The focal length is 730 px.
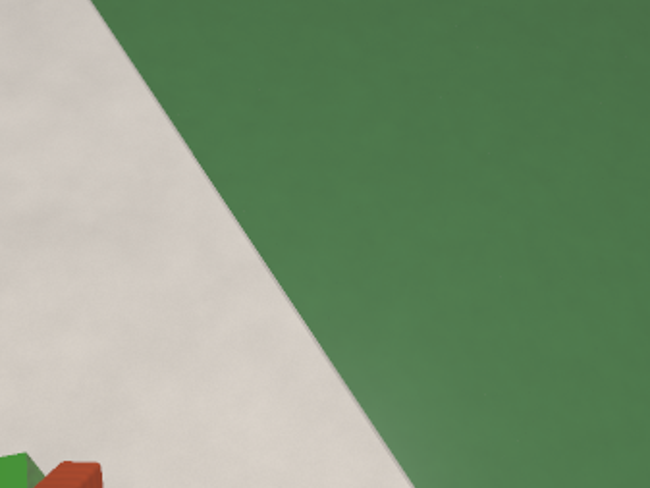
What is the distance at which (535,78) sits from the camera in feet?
5.595

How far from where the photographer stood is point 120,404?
276 millimetres

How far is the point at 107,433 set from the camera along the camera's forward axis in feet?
0.886

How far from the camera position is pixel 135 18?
1.660m

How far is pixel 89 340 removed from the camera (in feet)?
0.949

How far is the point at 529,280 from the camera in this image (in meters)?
1.386

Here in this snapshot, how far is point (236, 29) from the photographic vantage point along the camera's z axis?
167.7 cm
